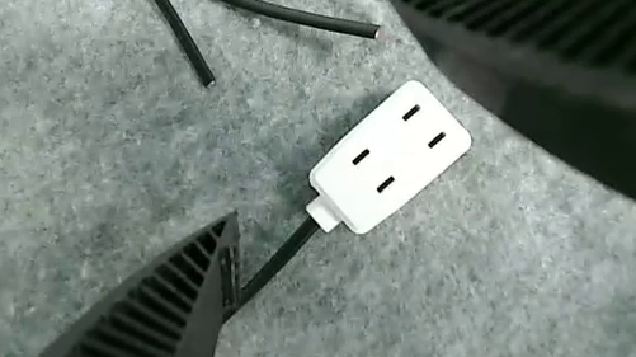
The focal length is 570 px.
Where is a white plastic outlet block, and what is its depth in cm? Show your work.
Position in the image: (390, 156)
Opposite edges: (316, 221), (444, 109)
Size in the image = √((444 - 316)² + (221 - 109)²) = 170 px
Actual size ≈ 5.5 cm
Depth = focal length · actual size / size in the image = 570 · 5.5 / 170 = 18.4 cm
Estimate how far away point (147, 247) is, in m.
0.209
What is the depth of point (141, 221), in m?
0.210
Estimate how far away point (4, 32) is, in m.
0.230
